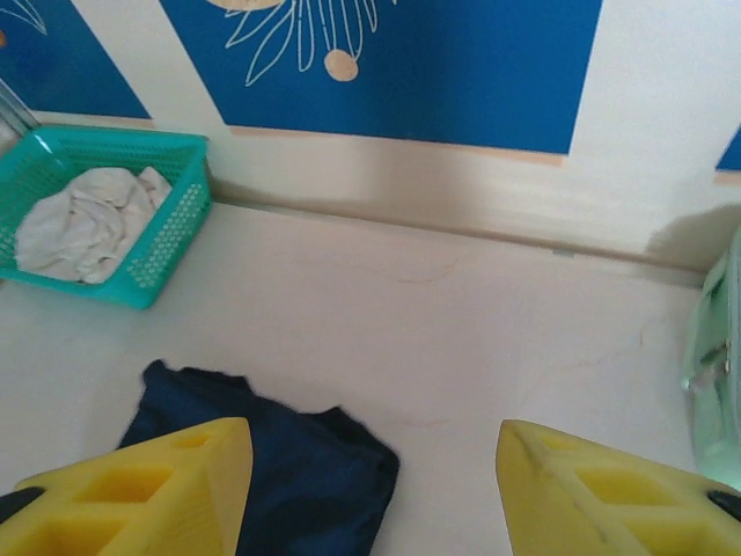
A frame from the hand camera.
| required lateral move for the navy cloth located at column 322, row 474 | left |
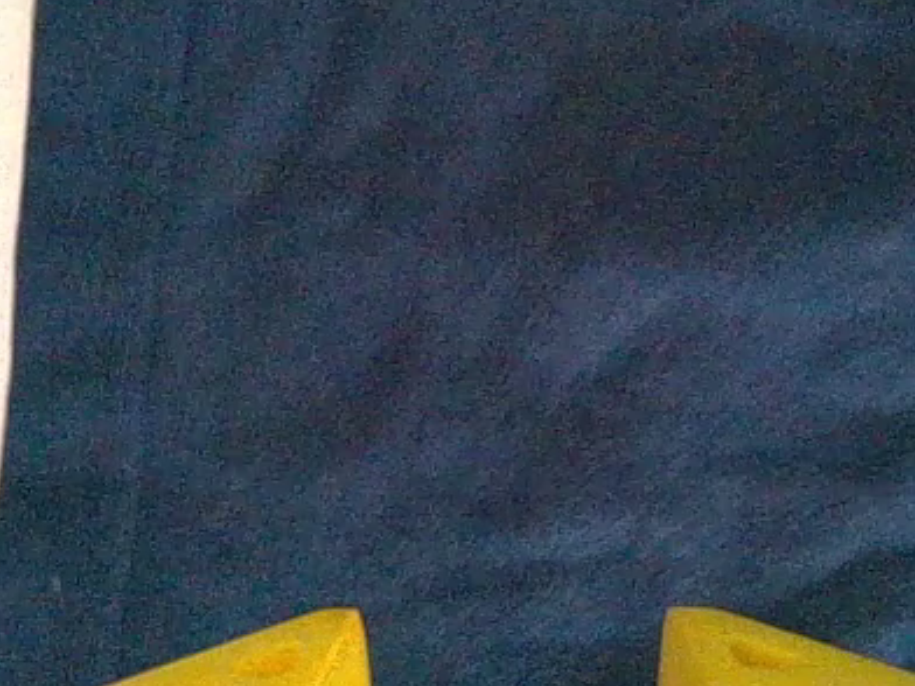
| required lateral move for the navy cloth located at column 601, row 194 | right |
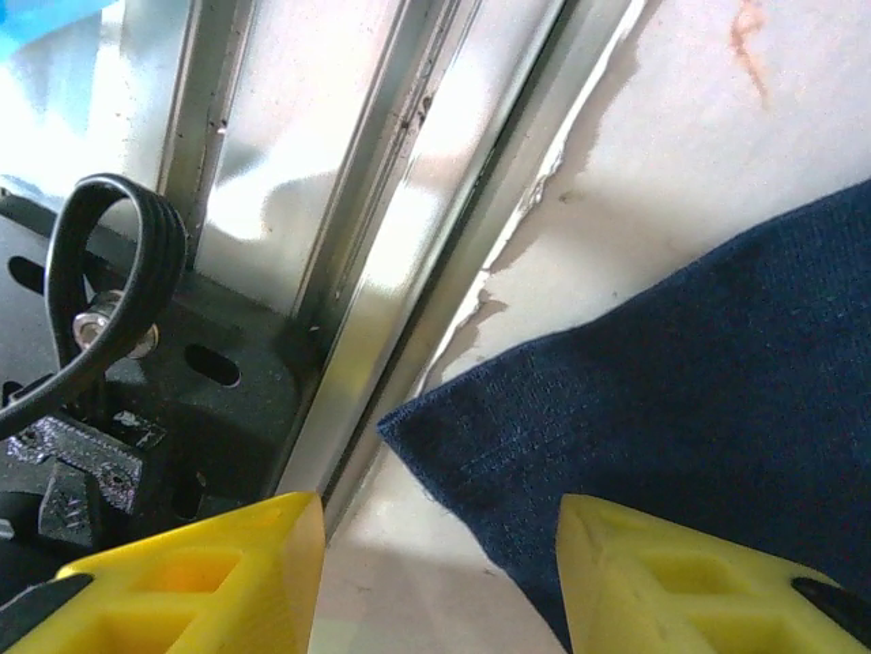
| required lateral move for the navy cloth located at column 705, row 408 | right |
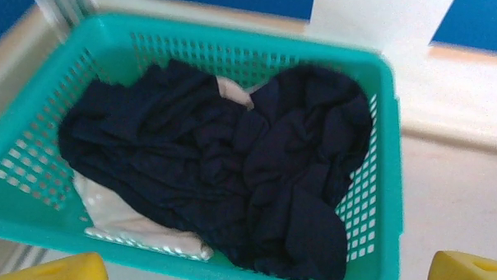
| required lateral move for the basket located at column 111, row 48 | left |
